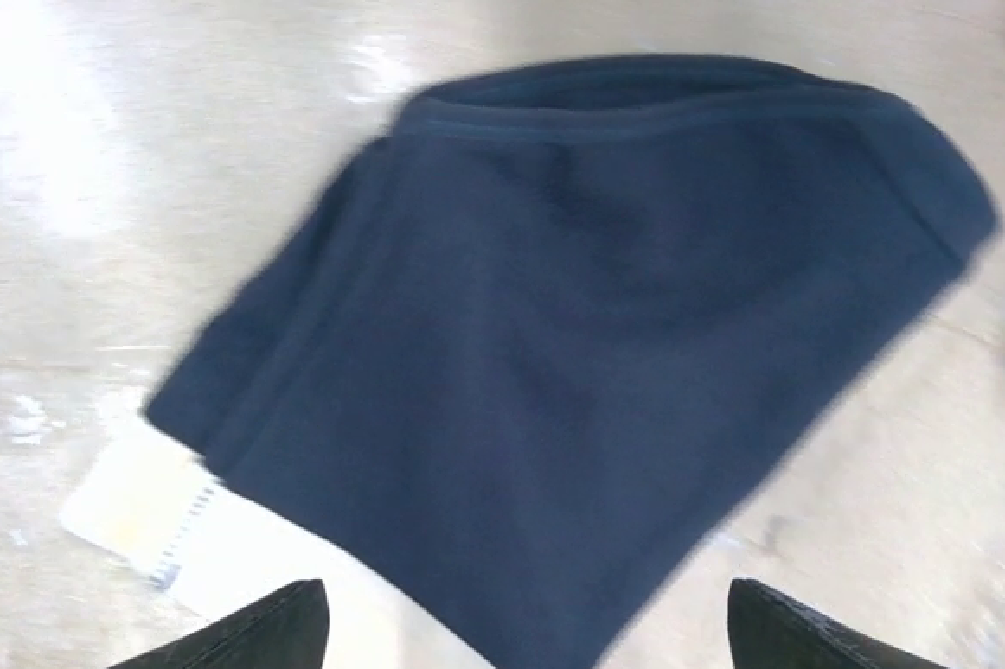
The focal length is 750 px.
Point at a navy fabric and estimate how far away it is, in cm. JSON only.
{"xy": [597, 275], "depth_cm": 21.2}
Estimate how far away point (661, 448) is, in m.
0.223
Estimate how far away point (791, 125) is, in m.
0.218
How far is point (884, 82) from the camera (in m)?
0.234
